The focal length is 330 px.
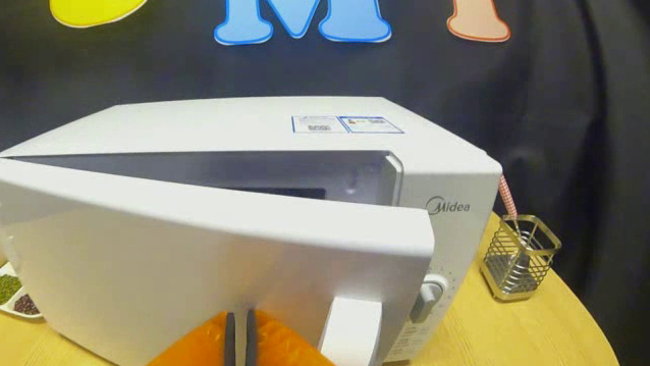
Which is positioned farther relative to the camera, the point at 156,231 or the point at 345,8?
the point at 345,8

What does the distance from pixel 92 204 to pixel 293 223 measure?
95 millimetres

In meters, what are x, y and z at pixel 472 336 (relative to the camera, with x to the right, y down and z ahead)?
(0.177, 0.190, 0.310)

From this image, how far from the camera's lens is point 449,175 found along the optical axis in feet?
0.591

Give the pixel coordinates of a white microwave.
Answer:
(295, 141)

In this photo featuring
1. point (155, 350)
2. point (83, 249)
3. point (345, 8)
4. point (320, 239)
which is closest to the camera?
point (320, 239)

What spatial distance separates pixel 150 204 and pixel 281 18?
545 mm

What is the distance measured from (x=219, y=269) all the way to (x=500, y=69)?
71.3 cm

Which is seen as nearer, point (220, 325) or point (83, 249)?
point (220, 325)

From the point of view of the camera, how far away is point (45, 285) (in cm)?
18.2

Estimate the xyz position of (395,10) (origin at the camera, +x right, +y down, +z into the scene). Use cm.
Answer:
(15.6, -36.9, 55.0)

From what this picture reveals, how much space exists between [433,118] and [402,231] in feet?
1.882

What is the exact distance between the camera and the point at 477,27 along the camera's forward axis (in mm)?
568

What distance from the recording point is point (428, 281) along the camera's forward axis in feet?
0.692

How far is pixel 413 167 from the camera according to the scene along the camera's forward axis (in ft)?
0.577

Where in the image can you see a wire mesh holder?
(520, 255)

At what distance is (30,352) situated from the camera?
20.9 centimetres

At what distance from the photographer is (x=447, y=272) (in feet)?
0.711

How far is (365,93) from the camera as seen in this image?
0.610 m
